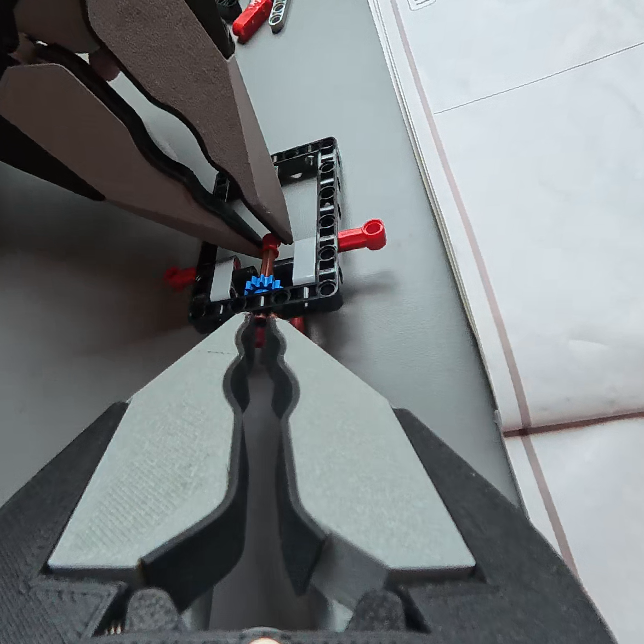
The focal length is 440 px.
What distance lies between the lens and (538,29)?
0.20 m

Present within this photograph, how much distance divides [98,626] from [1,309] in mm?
234

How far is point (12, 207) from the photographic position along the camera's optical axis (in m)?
0.26

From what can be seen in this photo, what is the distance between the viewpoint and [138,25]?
0.417 ft

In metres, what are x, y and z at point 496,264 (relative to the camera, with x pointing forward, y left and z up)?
(0.156, -0.054, 0.017)

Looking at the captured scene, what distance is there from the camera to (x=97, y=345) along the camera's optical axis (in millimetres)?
197

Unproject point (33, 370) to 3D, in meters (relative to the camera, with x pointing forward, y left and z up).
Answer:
(0.200, 0.145, -0.025)

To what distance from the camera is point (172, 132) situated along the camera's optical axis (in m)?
0.24

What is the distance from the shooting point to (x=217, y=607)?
13.8 cm

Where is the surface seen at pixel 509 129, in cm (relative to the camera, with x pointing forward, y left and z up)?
(18.2, -6.6, 6.8)

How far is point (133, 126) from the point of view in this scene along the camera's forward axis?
142mm

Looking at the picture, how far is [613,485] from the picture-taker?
128mm

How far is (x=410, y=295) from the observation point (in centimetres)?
16.8
